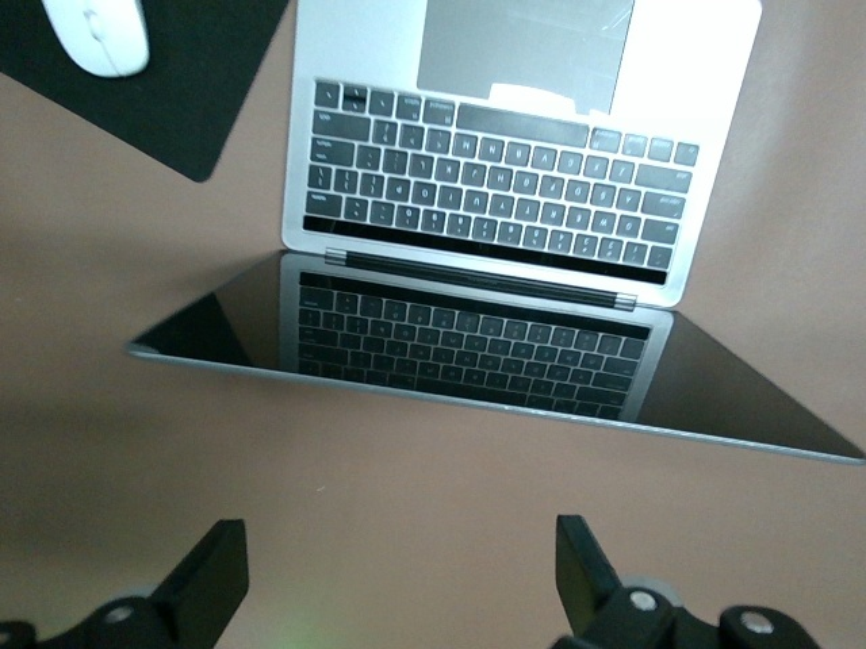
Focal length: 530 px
Operator: Is the silver-grey laptop at 531,142 positioned to the left or right of the gripper in this frame?
Robot: right
Operator: From the fingertips, how far forward (along the gripper axis) is the silver-grey laptop at 531,142 in m? Leave out the unit.
Robot: 0.220
Operator: Going by the picture from the wrist, should the gripper shift up or shift down to point at the silver-grey laptop at 531,142?
Robot: up
